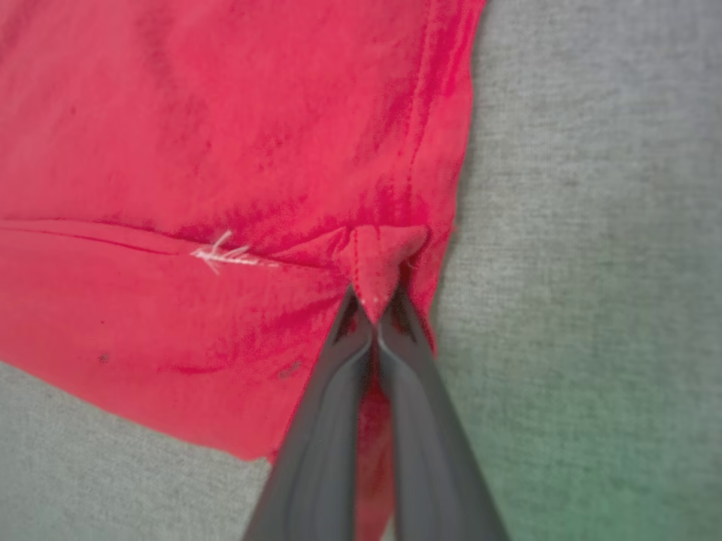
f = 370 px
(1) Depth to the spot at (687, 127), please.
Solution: 8.0cm.
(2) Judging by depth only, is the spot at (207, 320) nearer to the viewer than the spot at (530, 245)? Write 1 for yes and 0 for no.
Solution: 0
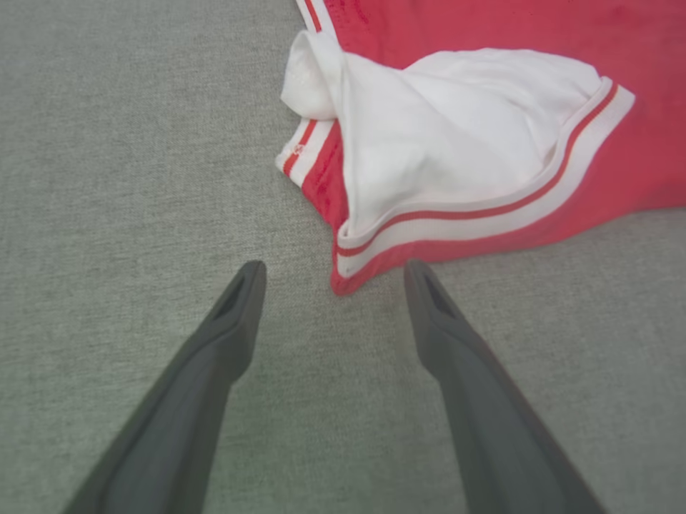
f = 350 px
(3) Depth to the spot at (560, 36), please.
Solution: 19.1cm.
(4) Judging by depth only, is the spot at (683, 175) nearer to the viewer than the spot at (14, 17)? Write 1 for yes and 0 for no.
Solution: 1
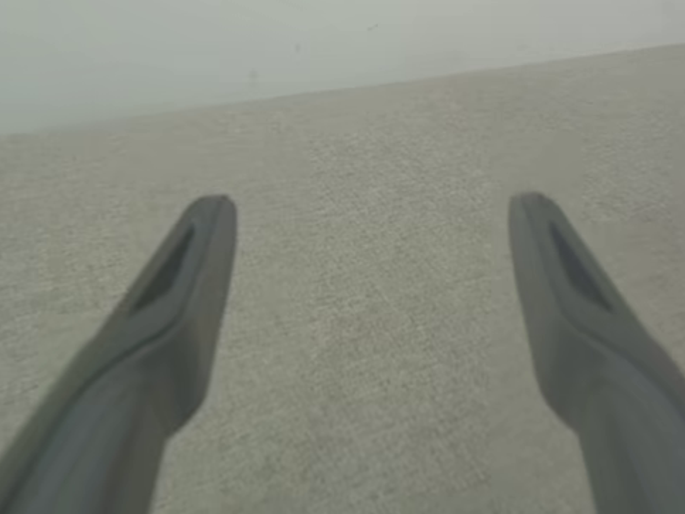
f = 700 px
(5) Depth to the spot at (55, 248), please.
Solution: 28.4cm.
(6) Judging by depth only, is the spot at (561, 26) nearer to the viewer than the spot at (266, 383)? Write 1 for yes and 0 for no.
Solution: 0
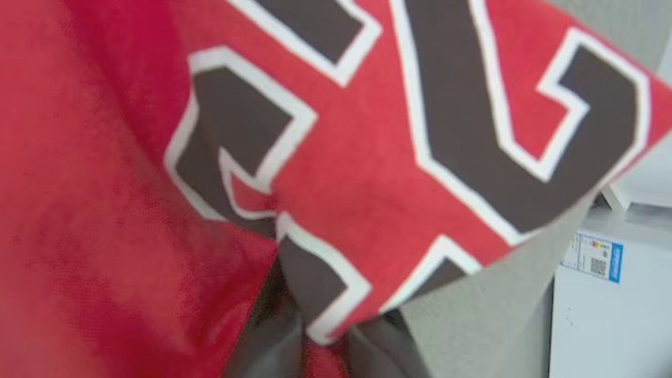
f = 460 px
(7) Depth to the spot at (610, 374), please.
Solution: 82.8cm.
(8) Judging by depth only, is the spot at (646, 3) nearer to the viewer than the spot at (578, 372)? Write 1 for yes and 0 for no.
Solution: 1
